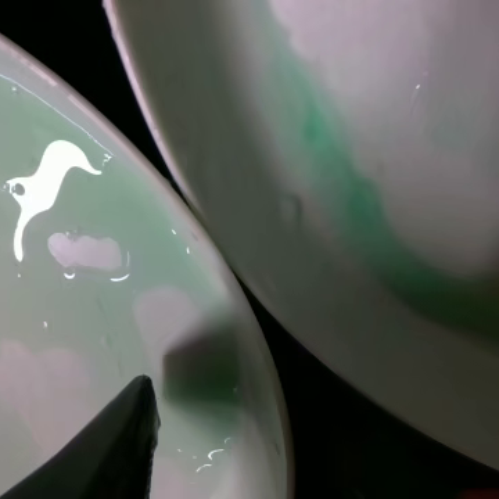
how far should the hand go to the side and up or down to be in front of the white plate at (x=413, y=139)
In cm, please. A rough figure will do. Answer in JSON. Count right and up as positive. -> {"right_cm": 3, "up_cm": 6}
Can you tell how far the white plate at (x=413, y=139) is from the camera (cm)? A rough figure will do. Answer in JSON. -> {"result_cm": 7}
